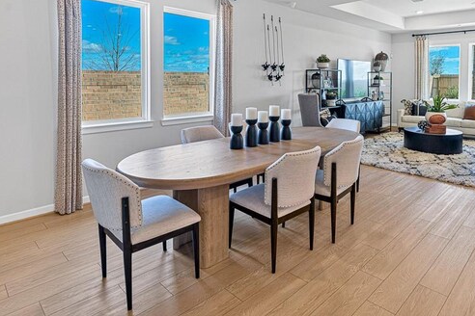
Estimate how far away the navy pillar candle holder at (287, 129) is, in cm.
333.2
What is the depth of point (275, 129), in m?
3.224
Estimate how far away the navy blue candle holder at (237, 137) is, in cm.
289.6
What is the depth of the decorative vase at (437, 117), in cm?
637.5
